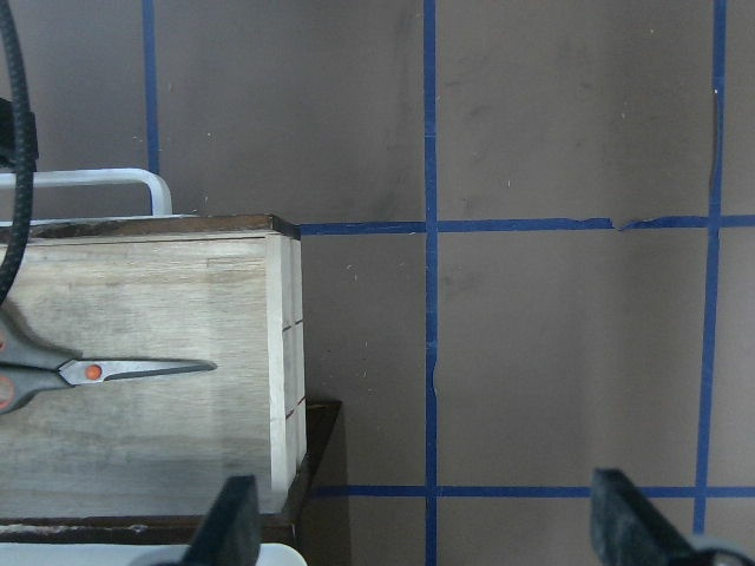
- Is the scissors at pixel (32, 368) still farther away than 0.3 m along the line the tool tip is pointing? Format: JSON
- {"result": false}
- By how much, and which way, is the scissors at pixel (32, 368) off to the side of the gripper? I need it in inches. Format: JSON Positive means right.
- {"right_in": -9.8}
